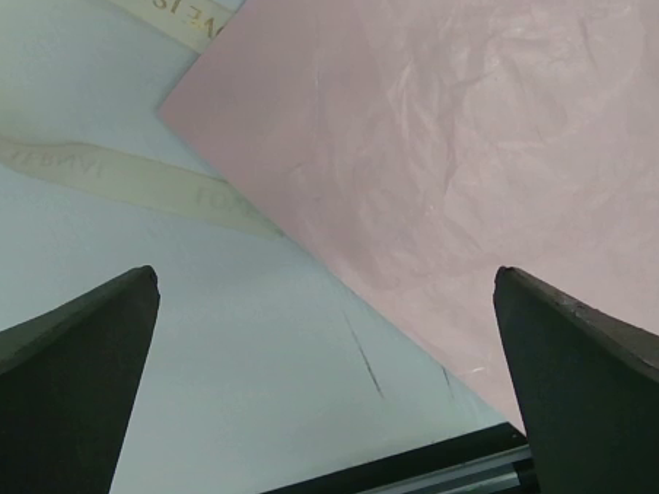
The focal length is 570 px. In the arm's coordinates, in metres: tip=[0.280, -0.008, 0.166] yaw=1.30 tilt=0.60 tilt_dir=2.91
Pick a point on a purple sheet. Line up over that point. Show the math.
Purple sheet: pixel (519, 60)
Going straight down, the gripper lands at: (335, 166)
Offset right in the image ~ 0.087 m
Offset up in the image ~ 0.052 m
Image right, in the arm's axes = (cos(yaw), sin(yaw)) = (cos(1.30), sin(1.30)) = (0.267, 0.964)
Image up, in the arm's axes = (-sin(yaw), cos(yaw)) = (-0.964, 0.267)
Move = offset right * image right + offset up * image up = 0.087 * (0.267, 0.964) + 0.052 * (-0.964, 0.267) = (-0.027, 0.098) m
Goal = tip + move = (0.280, -0.008) + (-0.027, 0.098) = (0.253, 0.090) m
Length of the move = sqrt((-0.027)**2 + 0.098**2) = 0.102 m
Lined up before the move (within 0.02 m)? 0.102 >= 0.02, so no
